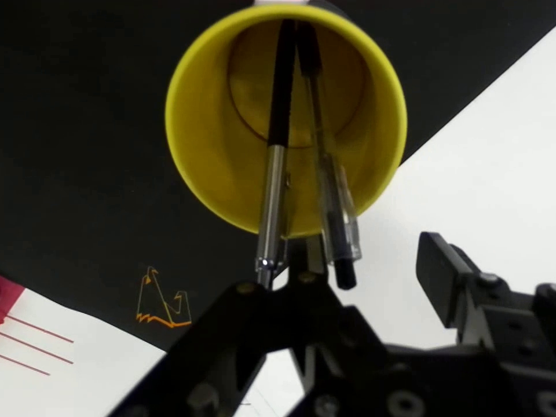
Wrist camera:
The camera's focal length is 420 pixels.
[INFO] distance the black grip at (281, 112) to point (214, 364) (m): 0.104
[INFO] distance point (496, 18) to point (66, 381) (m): 0.471
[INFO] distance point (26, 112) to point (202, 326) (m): 0.227
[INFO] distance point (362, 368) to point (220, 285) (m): 0.259
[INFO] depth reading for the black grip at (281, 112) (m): 0.164
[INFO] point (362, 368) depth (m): 0.082
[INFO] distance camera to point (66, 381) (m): 0.427
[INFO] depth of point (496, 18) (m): 0.211
